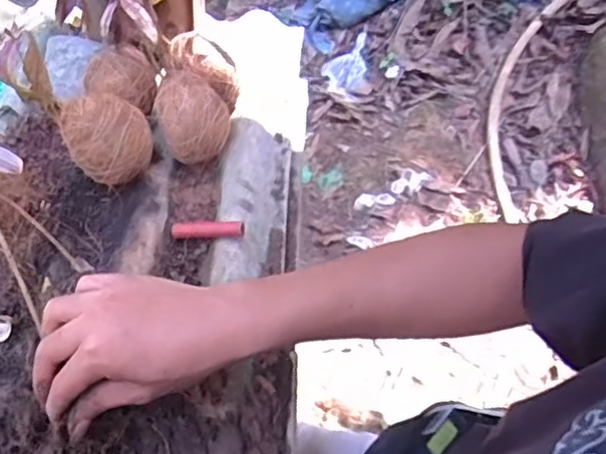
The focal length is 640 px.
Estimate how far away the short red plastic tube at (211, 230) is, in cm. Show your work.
Endpoints: (170, 230), (244, 230)
Real size ~ 6.0 cm
Apparent size = 244 - 170 = 74 px
Depth = focal length * real size / apparent size = 640 * 6.0 / 74 = 51.9 cm
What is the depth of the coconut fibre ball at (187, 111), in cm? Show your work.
Endpoints: (188, 69), (188, 165)
Real size ~ 8.2 cm
Apparent size = 165 - 69 = 96 px
Depth = focal length * real size / apparent size = 640 * 8.2 / 96 = 54.7 cm
